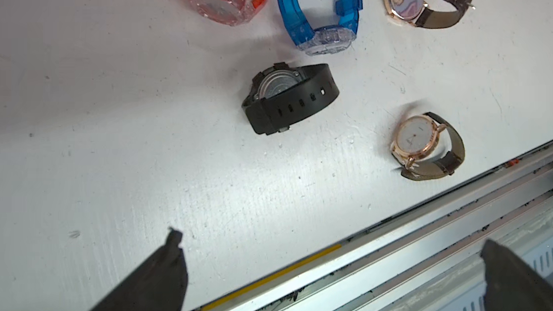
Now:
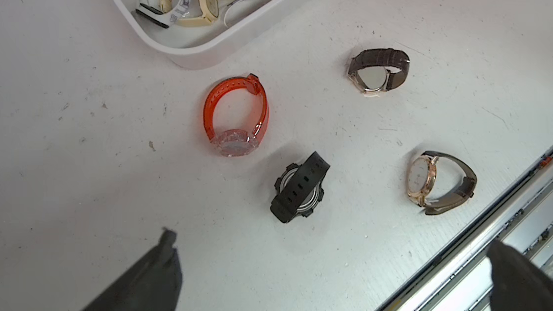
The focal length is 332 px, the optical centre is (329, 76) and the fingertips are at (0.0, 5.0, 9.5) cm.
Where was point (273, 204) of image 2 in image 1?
[251, 105]
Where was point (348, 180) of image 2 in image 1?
[337, 107]
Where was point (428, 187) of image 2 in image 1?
[423, 154]
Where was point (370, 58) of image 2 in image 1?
out of view
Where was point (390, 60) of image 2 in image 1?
out of view
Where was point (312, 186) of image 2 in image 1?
[316, 108]
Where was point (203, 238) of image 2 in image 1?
[137, 105]
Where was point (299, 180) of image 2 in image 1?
[303, 95]
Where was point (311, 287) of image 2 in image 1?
[257, 209]
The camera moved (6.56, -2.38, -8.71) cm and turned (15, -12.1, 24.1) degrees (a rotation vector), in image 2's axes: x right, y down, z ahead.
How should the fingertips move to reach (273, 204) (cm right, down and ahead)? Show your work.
Same point in image 1: (251, 105)
Lens distortion: small
With the camera's turn undone = (251, 105) rotated by (-15, 12.1, -24.1) degrees = (356, 209)
Shift in x = 356 − 273 = 83 px
Pixels from centre = 356 − 329 = 27 px
Depth = (focal length × move right − pixels from centre × move ahead) ÷ shift = (332 × 6.56 − 27 × (-8.71)) ÷ 83 = (2177.92 − (-235.17)) ÷ 83 = 2413.09 ÷ 83 = 29.1 cm
Right of the camera ≈ -4.9 cm
Down from the camera ≈ 10.5 cm
Offset = (right, down, depth) − fingertips = (-4.9, 10.5, 29.1) − (0.0, 5.0, 9.5) = (-4.9, 5.5, 19.6) cm
Between the fingers? no
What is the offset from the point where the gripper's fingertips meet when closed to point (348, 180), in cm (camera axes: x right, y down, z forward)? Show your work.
Same point in image 1: (337, 107)
Lens distortion: small
With the camera's turn undone = (337, 107) rotated by (-15, 12.1, -24.1) degrees = (442, 177)
Shift in x = 442 − 348 = 94 px
Pixels from centre = 442 − 329 = 113 px
Depth = (focal length × move right − pixels from centre × move ahead) ÷ shift = (332 × 6.56 − 113 × (-8.71)) ÷ 94 = (2177.92 − (-984.23)) ÷ 94 = 3162.15 ÷ 94 = 33.6 cm
Right of the camera ≈ 1.9 cm
Down from the camera ≈ 9.8 cm
Offset = (right, down, depth) − fingertips = (1.9, 9.8, 33.6) − (0.0, 5.0, 9.5) = (1.9, 4.8, 24.1) cm
Between the fingers? no
